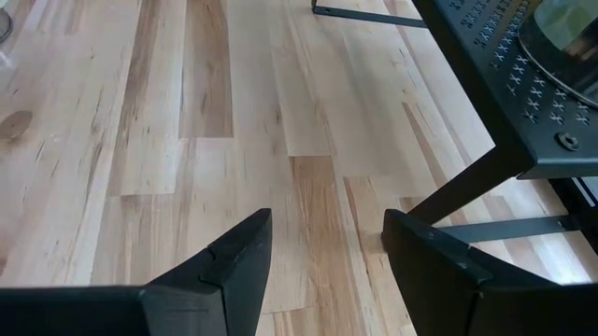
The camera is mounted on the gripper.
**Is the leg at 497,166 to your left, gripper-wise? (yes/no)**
no

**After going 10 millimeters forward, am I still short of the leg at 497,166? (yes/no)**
yes

